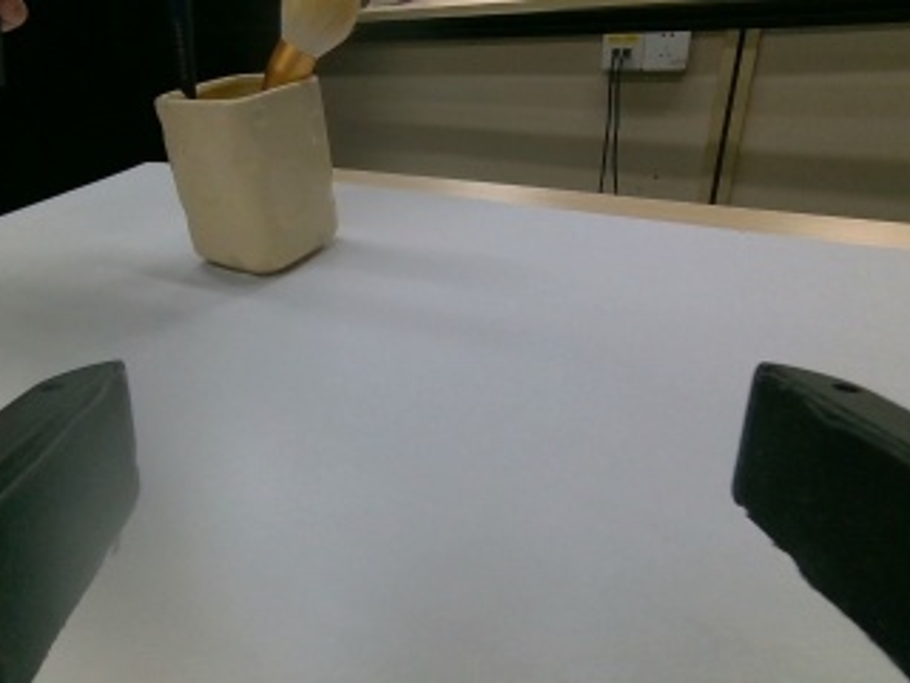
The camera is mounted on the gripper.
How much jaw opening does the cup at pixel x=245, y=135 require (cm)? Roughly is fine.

Close to 10 cm.

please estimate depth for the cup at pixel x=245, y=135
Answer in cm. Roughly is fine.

That's 34 cm.

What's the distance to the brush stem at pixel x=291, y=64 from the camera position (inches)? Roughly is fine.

It's about 14 in away.

